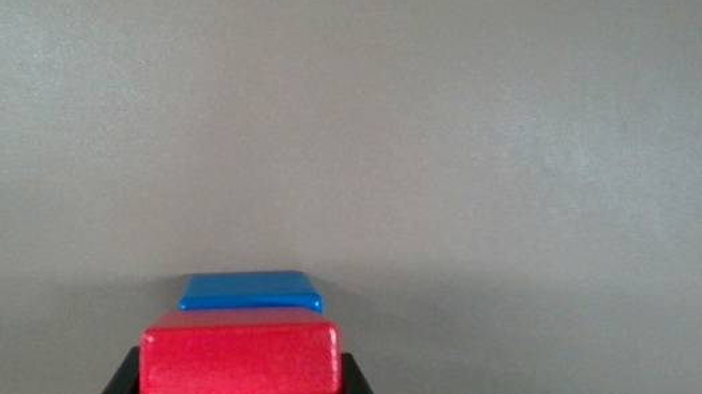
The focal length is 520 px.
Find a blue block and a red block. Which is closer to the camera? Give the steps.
Blue block: pixel (215, 288), depth ≈ 20.1 cm
Red block: pixel (241, 382), depth ≈ 14.3 cm
Depths: 14.3 < 20.1
Answer: red block
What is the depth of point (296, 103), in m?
0.225
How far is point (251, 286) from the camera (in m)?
0.204
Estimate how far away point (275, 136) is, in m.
0.224
